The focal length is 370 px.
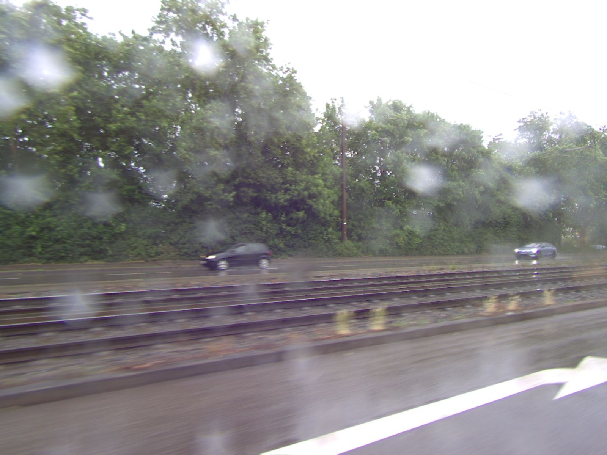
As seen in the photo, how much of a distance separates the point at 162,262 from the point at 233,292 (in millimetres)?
13802

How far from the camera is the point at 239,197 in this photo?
90.6 ft

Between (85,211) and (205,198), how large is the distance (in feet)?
25.1

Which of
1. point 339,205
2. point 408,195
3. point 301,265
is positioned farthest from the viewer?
point 408,195

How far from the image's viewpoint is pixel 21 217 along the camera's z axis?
65.0ft

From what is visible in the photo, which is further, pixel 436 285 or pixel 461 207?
pixel 461 207

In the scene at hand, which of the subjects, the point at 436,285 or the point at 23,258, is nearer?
the point at 436,285

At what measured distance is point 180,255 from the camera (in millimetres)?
24642

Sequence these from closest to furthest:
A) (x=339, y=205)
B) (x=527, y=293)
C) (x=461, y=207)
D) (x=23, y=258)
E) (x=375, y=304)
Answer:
(x=375, y=304) < (x=527, y=293) < (x=23, y=258) < (x=339, y=205) < (x=461, y=207)

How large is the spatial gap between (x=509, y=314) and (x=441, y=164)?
35.6 meters

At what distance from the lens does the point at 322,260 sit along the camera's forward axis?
27.1 meters

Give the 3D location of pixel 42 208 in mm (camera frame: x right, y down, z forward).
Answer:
(-15055, -1070, 20744)

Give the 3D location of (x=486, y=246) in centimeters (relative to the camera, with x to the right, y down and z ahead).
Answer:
(2132, 214, 4482)

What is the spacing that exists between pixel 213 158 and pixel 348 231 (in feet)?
52.1

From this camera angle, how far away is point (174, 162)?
26352 millimetres

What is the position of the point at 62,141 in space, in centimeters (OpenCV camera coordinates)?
(-1338, -456, 2006)

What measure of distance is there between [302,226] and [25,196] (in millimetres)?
18779

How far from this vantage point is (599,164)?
47.4 m

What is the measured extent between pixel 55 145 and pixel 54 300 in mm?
14749

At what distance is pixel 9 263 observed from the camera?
19428mm

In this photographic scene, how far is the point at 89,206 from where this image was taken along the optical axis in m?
22.0

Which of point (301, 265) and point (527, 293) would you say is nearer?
point (527, 293)

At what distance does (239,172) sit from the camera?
1058 inches
